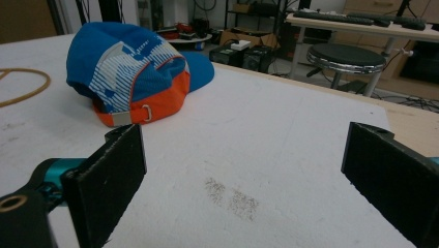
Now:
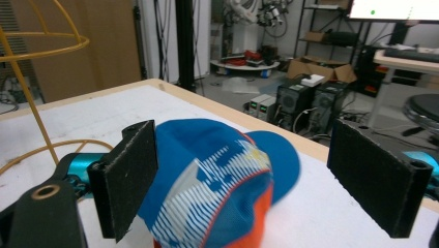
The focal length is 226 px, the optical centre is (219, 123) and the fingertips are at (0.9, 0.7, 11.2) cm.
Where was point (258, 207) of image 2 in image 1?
[176, 80]
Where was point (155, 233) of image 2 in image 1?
[93, 86]
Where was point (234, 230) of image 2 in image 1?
[156, 82]
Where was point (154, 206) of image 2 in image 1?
[89, 68]
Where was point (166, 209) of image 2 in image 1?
[99, 68]
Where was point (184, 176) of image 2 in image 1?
[112, 48]
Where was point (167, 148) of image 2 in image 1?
[95, 34]
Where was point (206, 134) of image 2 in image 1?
[130, 33]
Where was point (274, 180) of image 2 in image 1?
[191, 74]
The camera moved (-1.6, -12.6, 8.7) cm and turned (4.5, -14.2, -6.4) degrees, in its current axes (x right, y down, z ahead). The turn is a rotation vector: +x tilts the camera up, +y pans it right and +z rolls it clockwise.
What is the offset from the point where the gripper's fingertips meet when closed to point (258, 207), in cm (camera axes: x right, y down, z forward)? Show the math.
Match in image 1: (176, 80)
Lens distortion: small
With the camera's turn undone = (176, 80) rotated by (-4.5, 14.2, 6.4) degrees = (237, 97)
Parallax in y = 97 − 207 = -110 px
Pixels from centre = 97 − 123 = -26 px
Depth = (focal length × move down − pixels from centre × move ahead) ÷ parallax = (226 × (-12.6) − (-26) × 8.7) ÷ (-110) = (-2847.6 − (-226.2)) ÷ (-110) = -2621.4 ÷ (-110) = 23.8 cm
Right of the camera = (x − centre x) × depth ÷ focal length = (258 − 219) × 23.8 ÷ 226 = 4.1 cm
Down from the camera = (y − centre y) × depth ÷ focal length = (207 − 123) × 23.8 ÷ 226 = 8.8 cm
Offset = (right, down, depth) − fingertips = (4.1, 8.8, 23.8) − (0.9, 0.7, 11.2) = (3.2, 8.1, 12.6) cm
Would closing now pinch that exact spot? no
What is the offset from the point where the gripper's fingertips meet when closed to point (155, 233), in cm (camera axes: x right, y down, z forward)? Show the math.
Match in image 1: (93, 86)
Lens distortion: small
With the camera's turn undone = (93, 86) rotated by (-4.5, 14.2, 6.4) degrees = (163, 97)
Parallax in y = 97 − 233 = -136 px
Pixels from centre = 97 − 123 = -26 px
Depth = (focal length × move down − pixels from centre × move ahead) ÷ parallax = (226 × (-12.6) − (-26) × 8.7) ÷ (-136) = (-2847.6 − (-226.2)) ÷ (-136) = -2621.4 ÷ (-136) = 19.3 cm
Right of the camera = (x − centre x) × depth ÷ focal length = (155 − 219) × 19.3 ÷ 226 = -5.5 cm
Down from the camera = (y − centre y) × depth ÷ focal length = (233 − 123) × 19.3 ÷ 226 = 9.4 cm
Offset = (right, down, depth) − fingertips = (-5.5, 9.4, 19.3) − (0.9, 0.7, 11.2) = (-6.4, 8.7, 8.1) cm
Would closing now pinch that exact spot? no
